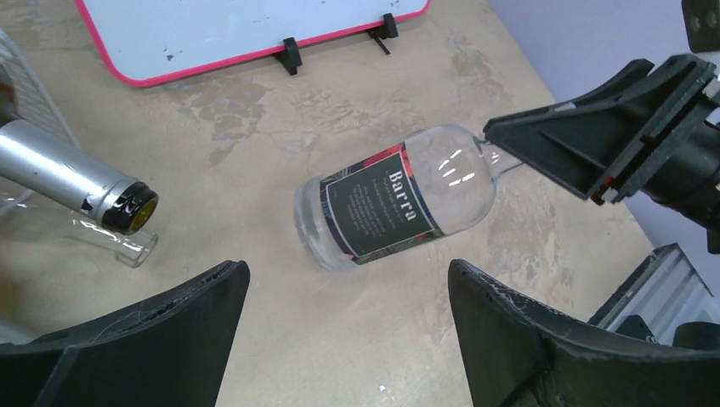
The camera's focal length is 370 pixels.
**Question:** Depth-wise, which is further back, pixel column 29, row 336 or pixel column 582, row 256?
**Answer:** pixel column 582, row 256

**Question:** I want to know how far pixel column 184, row 234 is from the camera.
**Answer:** about 32.8 centimetres

**Question:** Say which is nearer to the lens: pixel column 254, row 183 or pixel column 484, row 339.
**Answer:** pixel column 484, row 339

**Question:** Can you tell me whether pixel column 684, row 302 or pixel column 351, row 373 is closer to the camera?
**Answer:** pixel column 351, row 373

